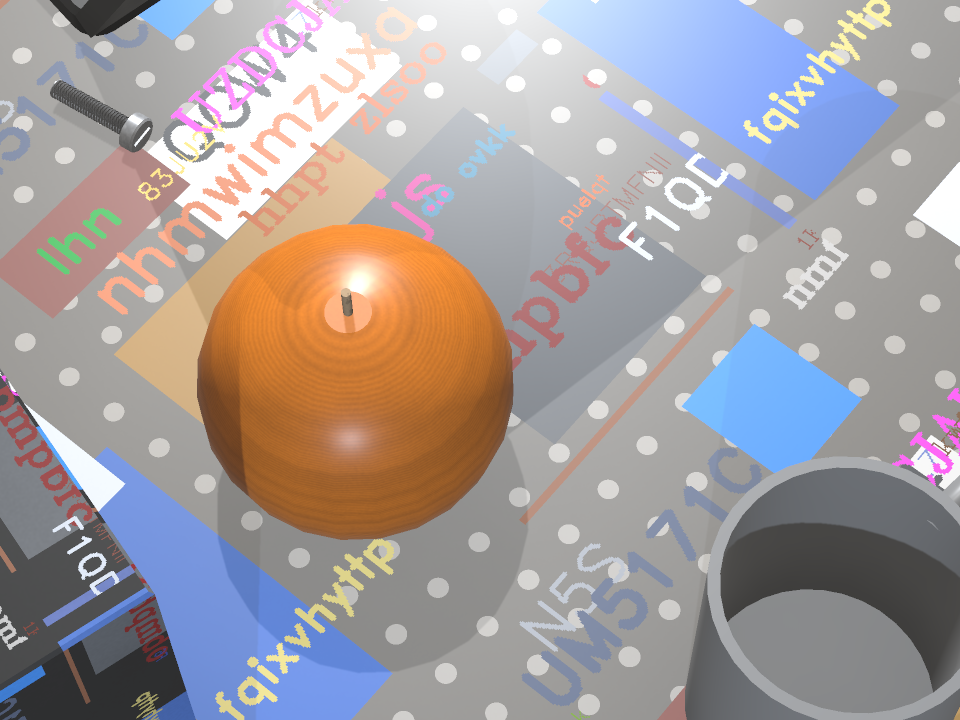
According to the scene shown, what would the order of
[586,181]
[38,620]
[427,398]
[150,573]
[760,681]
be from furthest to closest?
1. [586,181]
2. [150,573]
3. [427,398]
4. [760,681]
5. [38,620]

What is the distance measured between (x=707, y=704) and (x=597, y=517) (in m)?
0.081

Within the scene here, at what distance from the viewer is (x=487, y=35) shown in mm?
762

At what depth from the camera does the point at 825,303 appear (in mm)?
719

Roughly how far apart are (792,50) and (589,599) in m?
0.189

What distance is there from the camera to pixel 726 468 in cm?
69.5

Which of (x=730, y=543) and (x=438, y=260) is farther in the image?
(x=438, y=260)

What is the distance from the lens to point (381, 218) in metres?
0.733

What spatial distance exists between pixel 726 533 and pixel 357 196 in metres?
0.190

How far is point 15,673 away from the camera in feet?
1.494

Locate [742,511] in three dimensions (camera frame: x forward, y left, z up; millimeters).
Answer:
(600, -63, -36)

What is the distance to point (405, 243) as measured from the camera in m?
0.651

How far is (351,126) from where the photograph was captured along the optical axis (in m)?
0.748

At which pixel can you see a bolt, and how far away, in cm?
(106, 116), 74.1 cm

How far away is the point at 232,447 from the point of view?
0.642 m

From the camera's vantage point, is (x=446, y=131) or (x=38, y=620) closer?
(x=38, y=620)

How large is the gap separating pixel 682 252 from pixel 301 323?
0.143 meters

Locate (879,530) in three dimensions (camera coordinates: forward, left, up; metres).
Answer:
(0.632, -0.101, -0.043)
